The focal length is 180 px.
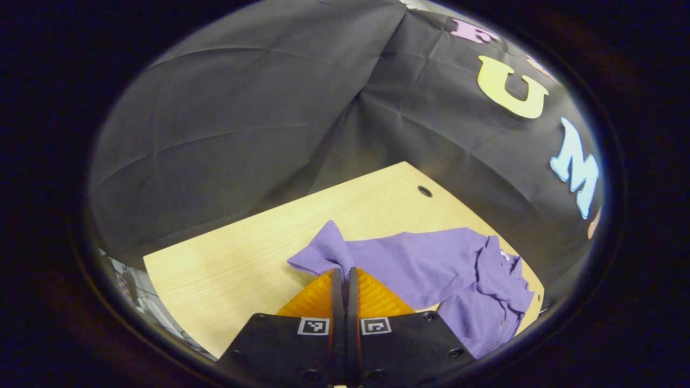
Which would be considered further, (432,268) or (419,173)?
(419,173)

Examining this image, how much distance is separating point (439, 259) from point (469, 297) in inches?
4.59

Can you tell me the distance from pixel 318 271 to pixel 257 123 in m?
0.672

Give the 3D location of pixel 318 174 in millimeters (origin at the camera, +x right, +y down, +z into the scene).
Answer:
(-182, -169, 1138)

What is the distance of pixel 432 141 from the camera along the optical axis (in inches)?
25.72

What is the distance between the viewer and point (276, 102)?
561 mm

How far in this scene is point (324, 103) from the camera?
733 millimetres

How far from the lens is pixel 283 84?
1.703 feet

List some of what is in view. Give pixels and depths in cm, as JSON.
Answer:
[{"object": "sleeve", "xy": [420, 264], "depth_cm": 26.0}, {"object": "table", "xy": [232, 253], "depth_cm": 20.1}]

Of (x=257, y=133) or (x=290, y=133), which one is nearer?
(x=257, y=133)

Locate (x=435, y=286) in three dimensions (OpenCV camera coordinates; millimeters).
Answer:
(151, 171, 225)

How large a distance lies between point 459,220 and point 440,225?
0.420ft

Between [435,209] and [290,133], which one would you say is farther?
[290,133]

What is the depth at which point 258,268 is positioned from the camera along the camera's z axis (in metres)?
0.199

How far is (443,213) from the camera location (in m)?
0.435

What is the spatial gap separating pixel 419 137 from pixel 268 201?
2.835 ft

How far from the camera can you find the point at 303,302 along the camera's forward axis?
0.083 meters

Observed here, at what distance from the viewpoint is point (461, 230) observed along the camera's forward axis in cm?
37.5
